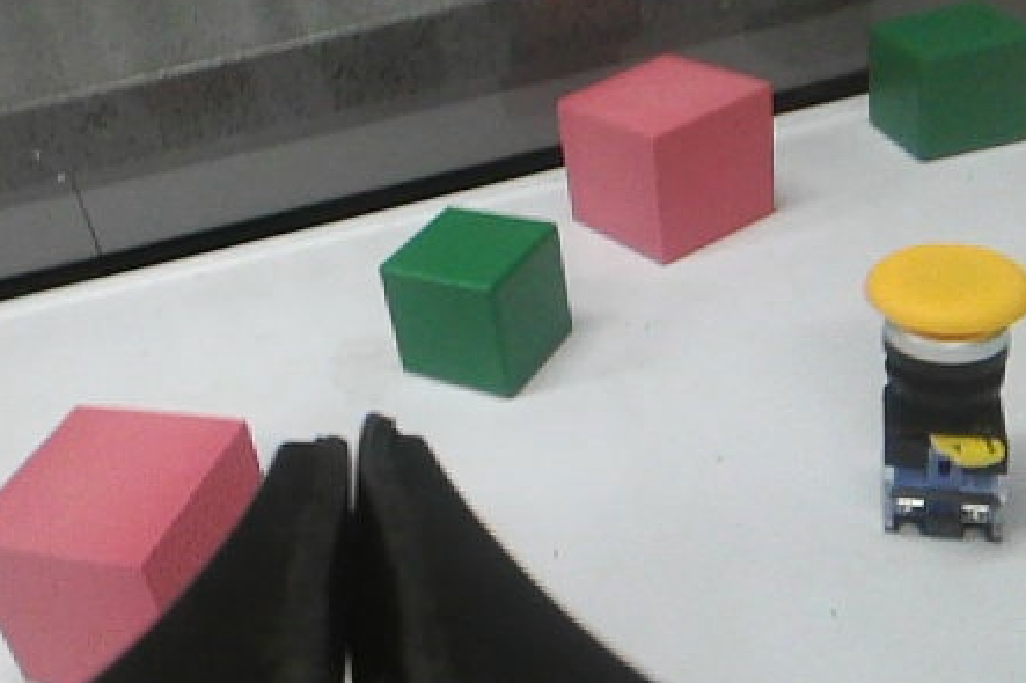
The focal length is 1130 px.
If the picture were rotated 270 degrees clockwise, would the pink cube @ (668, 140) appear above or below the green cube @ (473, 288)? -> Above.
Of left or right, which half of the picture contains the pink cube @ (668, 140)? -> Right.
